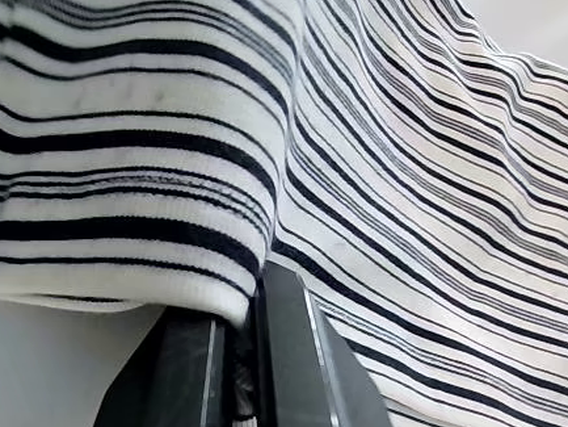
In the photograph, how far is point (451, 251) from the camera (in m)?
0.178

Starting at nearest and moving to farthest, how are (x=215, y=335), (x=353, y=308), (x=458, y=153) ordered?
(x=215, y=335) < (x=353, y=308) < (x=458, y=153)

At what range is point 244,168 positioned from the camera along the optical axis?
0.078m

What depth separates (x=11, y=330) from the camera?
0.230 ft

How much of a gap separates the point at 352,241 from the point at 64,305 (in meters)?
0.092

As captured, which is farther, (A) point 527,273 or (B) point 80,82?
(A) point 527,273

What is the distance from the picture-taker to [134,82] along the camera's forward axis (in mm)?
78

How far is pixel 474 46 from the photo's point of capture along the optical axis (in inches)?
8.58

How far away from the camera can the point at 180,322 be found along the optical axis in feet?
0.207

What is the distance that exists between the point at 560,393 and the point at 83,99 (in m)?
0.221

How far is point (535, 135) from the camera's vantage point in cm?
23.5

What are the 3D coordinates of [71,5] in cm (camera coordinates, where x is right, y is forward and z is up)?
(-4.5, 8.4, 4.3)

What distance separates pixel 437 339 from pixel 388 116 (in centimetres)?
9.0

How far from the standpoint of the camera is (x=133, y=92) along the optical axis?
0.254ft

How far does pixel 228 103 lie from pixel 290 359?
0.164 ft

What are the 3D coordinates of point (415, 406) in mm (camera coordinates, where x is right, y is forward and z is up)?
(43, 129, -63)

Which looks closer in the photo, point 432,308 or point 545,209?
point 432,308

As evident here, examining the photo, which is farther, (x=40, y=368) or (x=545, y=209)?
(x=545, y=209)

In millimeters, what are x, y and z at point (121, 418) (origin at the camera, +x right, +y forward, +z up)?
(-25, 57, -31)

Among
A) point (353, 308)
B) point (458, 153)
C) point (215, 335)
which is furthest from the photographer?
point (458, 153)

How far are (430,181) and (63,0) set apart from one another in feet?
0.495

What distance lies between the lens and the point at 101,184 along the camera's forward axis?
0.235 feet
